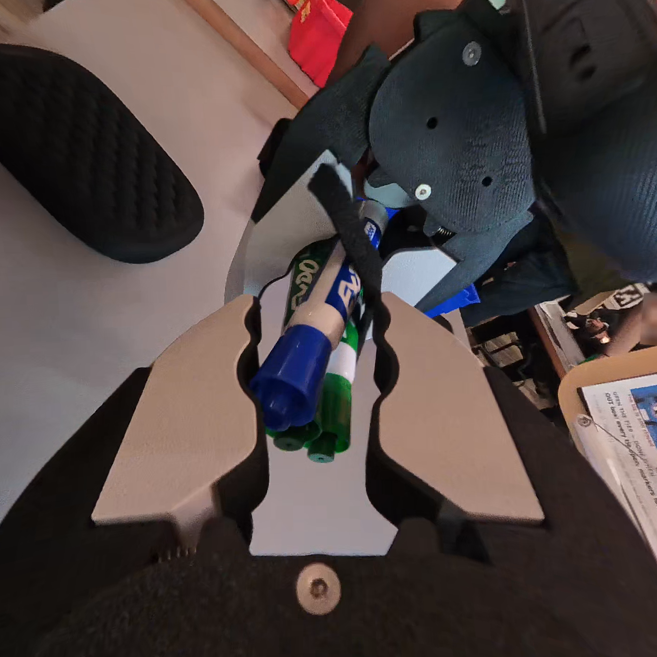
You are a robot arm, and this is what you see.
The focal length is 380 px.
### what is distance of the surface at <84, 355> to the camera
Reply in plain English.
Along the camera's viewing axis, the surface at <84, 355> is 22.8 cm out.

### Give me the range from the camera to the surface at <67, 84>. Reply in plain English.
The distance between the lens and the surface at <67, 84> is 28.7 cm.

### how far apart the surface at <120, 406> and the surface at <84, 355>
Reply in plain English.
The real-world distance between the surface at <120, 406> and the surface at <84, 355> is approximately 18.0 cm.

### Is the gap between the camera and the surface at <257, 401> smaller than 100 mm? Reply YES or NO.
YES.

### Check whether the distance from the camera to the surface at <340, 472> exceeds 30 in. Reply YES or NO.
NO.

